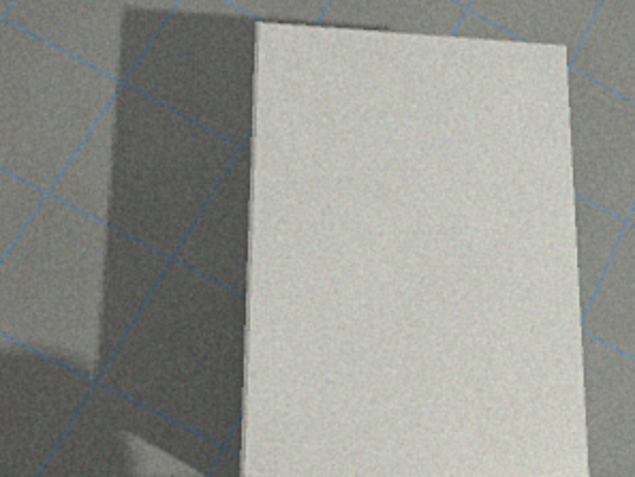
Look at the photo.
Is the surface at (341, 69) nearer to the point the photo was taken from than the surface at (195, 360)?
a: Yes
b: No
a
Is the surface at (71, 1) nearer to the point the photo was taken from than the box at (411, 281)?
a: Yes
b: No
b
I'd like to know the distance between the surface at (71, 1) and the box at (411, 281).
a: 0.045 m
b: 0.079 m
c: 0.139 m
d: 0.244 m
c
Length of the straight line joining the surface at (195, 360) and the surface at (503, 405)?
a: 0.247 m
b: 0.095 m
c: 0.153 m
b
